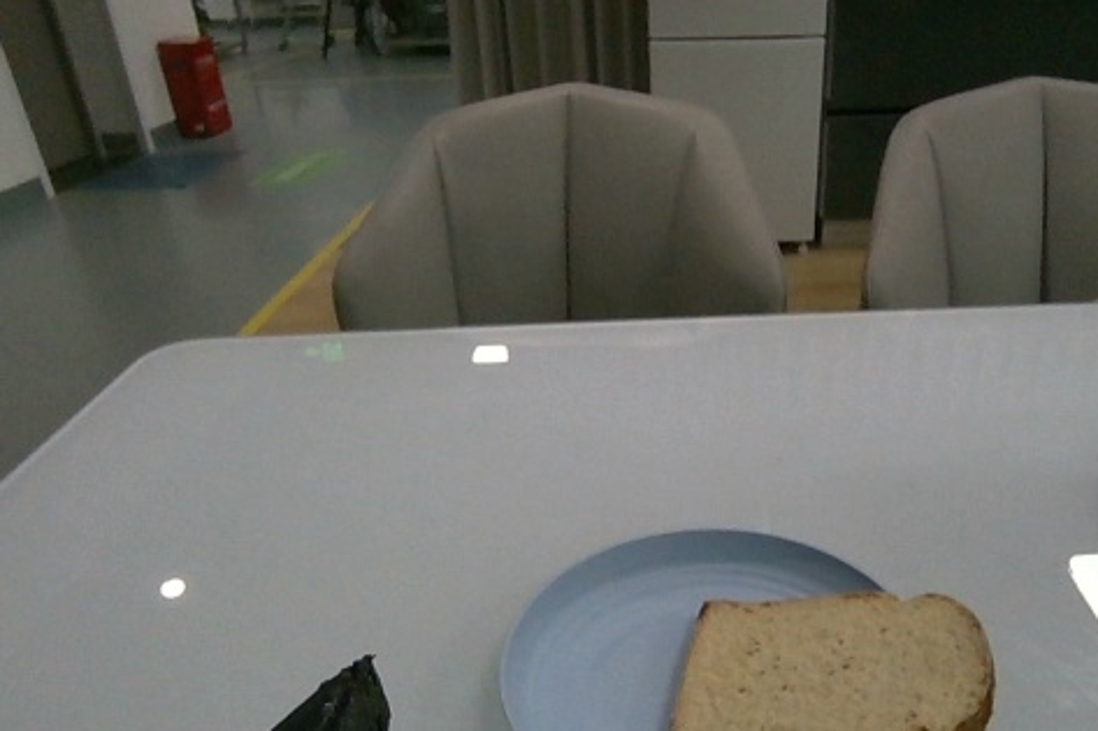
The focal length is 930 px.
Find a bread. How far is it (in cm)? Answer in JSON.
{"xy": [825, 688], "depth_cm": 40.2}
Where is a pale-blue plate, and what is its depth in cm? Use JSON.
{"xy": [595, 667], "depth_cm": 46.0}
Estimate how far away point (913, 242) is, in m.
0.965
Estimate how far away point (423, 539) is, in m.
0.565
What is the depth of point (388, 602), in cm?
51.3
